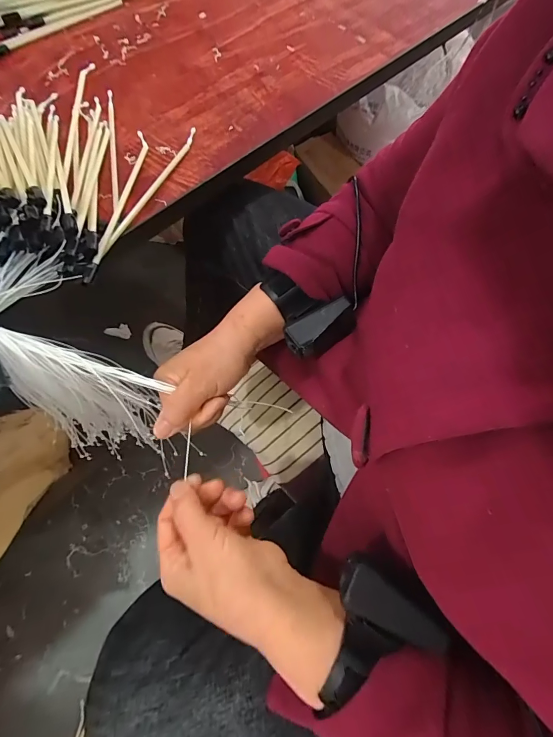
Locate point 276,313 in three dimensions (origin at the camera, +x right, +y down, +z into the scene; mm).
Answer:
(0, -55, 340)

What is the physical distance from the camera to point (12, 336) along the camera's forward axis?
1.005ft

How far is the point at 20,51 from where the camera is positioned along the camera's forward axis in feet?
1.449

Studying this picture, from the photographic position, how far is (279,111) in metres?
0.422

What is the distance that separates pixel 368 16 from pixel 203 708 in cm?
81.8

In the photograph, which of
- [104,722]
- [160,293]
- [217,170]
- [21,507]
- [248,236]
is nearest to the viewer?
[104,722]

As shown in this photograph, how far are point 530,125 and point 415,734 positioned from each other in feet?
1.011

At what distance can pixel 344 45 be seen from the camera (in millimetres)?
466

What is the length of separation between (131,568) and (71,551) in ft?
0.469

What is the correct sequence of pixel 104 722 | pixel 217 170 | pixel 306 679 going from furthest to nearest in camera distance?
1. pixel 217 170
2. pixel 104 722
3. pixel 306 679

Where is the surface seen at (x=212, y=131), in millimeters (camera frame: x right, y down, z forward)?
(-77, -287, 407)

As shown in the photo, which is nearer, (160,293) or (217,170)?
(217,170)

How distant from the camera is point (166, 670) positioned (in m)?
0.314

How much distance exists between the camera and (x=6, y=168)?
1.060ft

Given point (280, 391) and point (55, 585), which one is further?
point (55, 585)

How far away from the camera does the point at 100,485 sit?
889mm

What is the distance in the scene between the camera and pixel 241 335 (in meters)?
0.328

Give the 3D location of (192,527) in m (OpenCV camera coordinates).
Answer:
(-0.061, 0.111, 0.273)

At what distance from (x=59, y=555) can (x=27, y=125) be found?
2.811 ft

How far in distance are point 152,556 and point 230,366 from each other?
71.9 centimetres

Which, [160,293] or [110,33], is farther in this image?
[160,293]

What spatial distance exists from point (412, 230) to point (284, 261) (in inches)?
6.02

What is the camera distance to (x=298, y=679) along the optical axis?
0.247 meters
